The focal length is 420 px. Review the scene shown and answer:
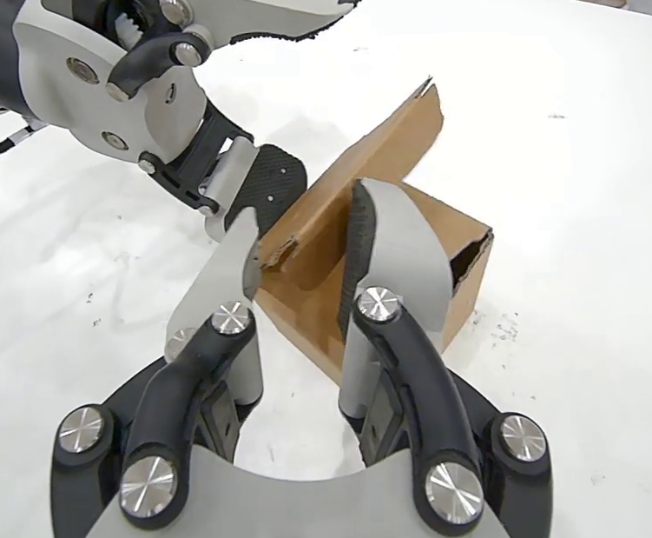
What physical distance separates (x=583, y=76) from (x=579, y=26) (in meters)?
0.065

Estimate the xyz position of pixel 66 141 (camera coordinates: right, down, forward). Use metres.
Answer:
(-0.244, -0.117, 0.368)

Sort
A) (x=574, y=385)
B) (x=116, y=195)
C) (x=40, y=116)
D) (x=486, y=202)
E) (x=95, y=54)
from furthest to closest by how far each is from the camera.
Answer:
1. (x=116, y=195)
2. (x=486, y=202)
3. (x=574, y=385)
4. (x=40, y=116)
5. (x=95, y=54)

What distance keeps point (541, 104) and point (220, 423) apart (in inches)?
12.23

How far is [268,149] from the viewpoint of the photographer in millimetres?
210

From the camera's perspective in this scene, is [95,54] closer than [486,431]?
No

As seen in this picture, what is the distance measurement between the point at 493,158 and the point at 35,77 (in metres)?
0.261

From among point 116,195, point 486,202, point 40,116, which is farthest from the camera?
point 116,195

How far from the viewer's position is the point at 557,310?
0.230 m

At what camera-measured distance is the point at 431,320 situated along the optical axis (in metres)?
0.098

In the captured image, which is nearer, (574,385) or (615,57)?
(574,385)

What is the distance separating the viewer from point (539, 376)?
219 millimetres

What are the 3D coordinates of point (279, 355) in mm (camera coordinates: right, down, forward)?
(-29, 49, 249)

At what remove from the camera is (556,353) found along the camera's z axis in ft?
0.727

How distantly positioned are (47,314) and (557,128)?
0.379 m

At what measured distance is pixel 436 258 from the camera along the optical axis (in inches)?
4.03

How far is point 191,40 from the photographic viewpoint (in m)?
0.111

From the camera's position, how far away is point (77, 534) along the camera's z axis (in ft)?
0.218

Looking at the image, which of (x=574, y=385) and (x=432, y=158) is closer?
(x=574, y=385)

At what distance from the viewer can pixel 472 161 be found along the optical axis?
0.921 ft

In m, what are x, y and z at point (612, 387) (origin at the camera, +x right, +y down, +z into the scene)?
(0.140, 0.059, 0.210)

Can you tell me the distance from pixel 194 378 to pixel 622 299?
0.235m

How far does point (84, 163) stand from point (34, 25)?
261 millimetres
